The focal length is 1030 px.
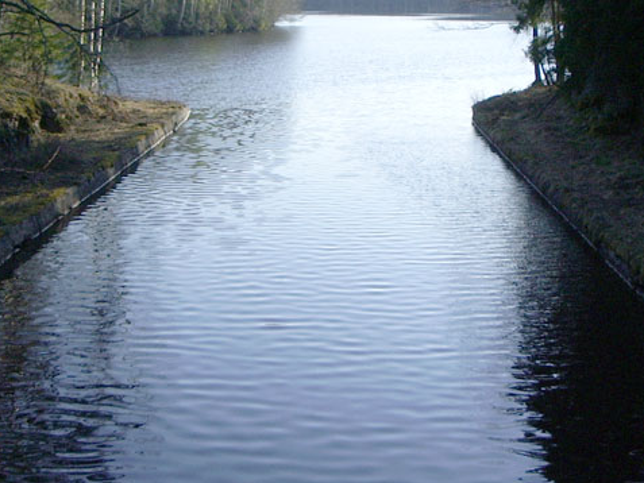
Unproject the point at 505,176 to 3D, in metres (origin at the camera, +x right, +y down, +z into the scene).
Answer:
(3.46, -1.24, 19.37)

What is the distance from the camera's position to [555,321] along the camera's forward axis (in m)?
10.2

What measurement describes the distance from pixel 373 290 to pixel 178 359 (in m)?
2.84

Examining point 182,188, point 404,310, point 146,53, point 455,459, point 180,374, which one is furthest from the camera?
point 146,53

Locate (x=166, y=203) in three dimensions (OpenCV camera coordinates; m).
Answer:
(-2.48, -0.62, 16.32)

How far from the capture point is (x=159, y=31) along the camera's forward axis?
7310 centimetres

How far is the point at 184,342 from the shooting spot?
9.47 m

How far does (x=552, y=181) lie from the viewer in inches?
668

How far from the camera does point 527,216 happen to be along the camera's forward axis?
15585 millimetres

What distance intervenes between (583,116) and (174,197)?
933 cm

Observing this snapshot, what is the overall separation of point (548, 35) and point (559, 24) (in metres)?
0.44

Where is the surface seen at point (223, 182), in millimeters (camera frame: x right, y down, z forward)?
(-1743, -1040, 18089)

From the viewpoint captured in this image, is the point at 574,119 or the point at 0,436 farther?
the point at 574,119

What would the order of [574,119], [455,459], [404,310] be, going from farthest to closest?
[574,119], [404,310], [455,459]

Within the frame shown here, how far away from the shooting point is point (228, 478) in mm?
6634

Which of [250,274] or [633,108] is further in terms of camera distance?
[633,108]

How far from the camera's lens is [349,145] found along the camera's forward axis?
23.0 m

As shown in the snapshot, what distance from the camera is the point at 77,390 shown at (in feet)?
26.9

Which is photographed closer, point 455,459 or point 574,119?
point 455,459

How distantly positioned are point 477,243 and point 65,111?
43.0ft

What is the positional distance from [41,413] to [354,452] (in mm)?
2410

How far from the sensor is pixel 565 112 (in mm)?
24191

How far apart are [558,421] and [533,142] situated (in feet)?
47.6
